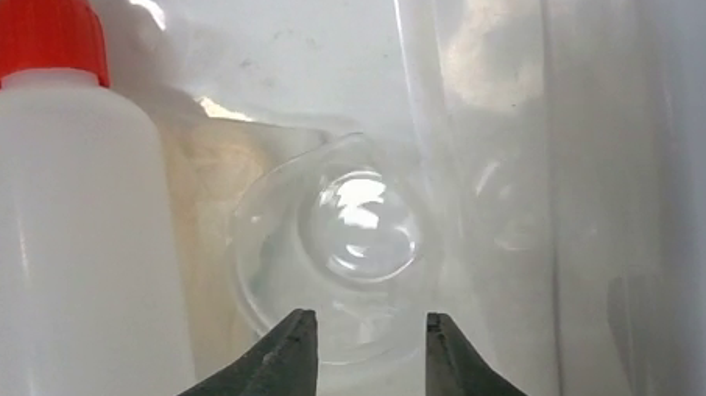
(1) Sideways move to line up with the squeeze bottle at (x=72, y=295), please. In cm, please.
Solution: left: 8
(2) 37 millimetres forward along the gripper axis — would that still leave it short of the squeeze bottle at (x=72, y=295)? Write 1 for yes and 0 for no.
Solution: 0
